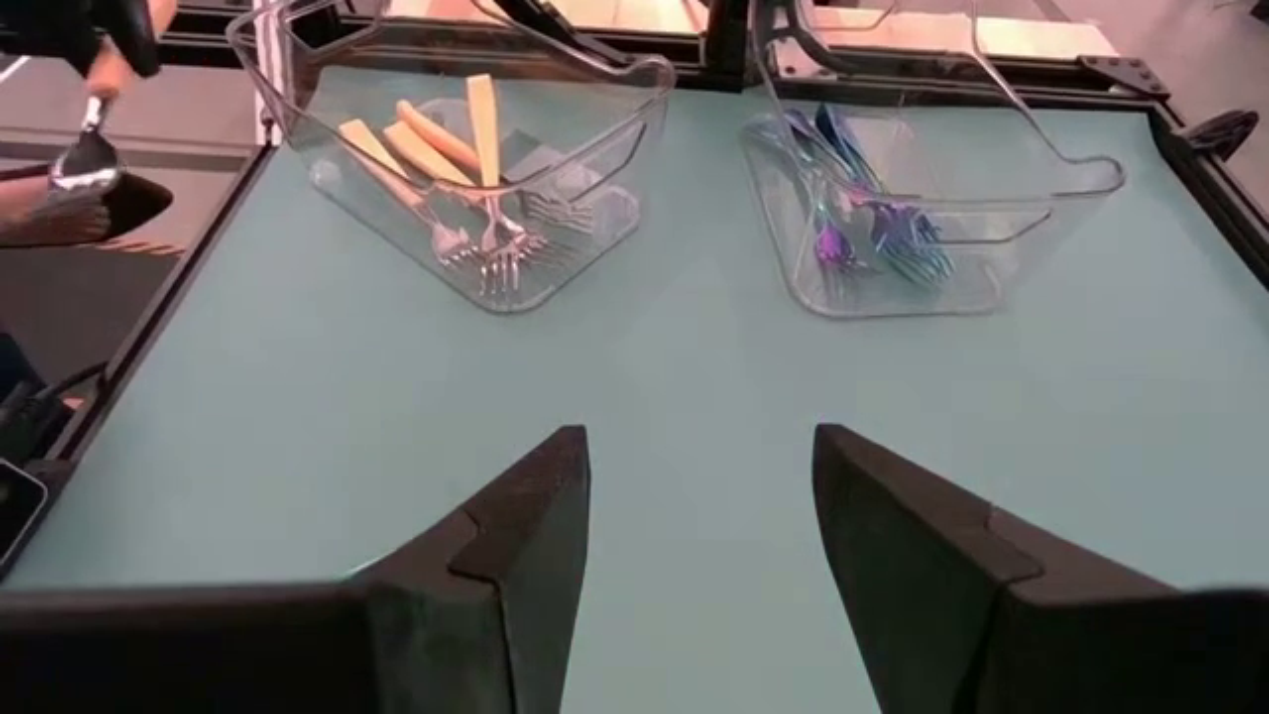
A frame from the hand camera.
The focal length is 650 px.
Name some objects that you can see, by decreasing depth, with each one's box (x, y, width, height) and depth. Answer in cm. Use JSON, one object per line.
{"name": "clear plastic bin", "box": [228, 0, 446, 313], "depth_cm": 52.4}
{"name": "clear plastic bin", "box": [742, 0, 382, 317], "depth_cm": 51.1}
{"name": "fork with wooden handle", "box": [339, 119, 135, 149], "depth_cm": 43.3}
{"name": "fork with wooden handle", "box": [466, 75, 55, 219], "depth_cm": 42.1}

